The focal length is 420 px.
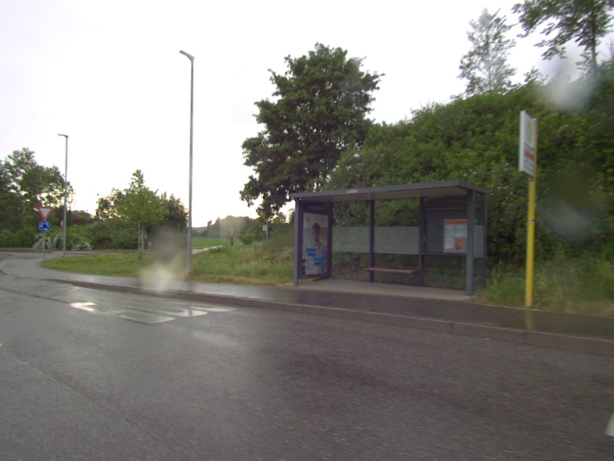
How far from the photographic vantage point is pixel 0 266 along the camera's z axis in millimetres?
22053

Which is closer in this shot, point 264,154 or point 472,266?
point 472,266

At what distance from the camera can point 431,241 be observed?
1070 centimetres

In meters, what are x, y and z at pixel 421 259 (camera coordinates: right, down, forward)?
(2.94, 0.72, 10.89)

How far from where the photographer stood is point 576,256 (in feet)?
31.5

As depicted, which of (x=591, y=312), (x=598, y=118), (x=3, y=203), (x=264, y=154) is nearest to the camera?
(x=591, y=312)

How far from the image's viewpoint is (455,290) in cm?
973

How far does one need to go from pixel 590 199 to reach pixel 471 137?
13.1 ft

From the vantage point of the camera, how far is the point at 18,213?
51.2m

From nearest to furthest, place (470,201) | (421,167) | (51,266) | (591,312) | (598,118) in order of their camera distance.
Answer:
(591,312), (470,201), (598,118), (421,167), (51,266)

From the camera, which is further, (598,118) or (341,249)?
(341,249)

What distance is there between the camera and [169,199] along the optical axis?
57319 millimetres

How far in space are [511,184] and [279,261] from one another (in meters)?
6.88

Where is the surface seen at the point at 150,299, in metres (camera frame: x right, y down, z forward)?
(-4.09, 1.75, 10.65)

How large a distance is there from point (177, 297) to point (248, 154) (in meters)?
12.7

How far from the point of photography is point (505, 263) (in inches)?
408

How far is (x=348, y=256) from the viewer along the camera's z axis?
519 inches

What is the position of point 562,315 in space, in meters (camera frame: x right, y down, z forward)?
(4.45, 1.45, 7.49)

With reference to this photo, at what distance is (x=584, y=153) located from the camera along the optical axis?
1057 centimetres

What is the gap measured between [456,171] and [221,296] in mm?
6563

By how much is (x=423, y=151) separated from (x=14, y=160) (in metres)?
55.5

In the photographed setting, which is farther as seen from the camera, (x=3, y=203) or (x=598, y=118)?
(x=3, y=203)

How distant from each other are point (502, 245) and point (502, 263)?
1.38 feet
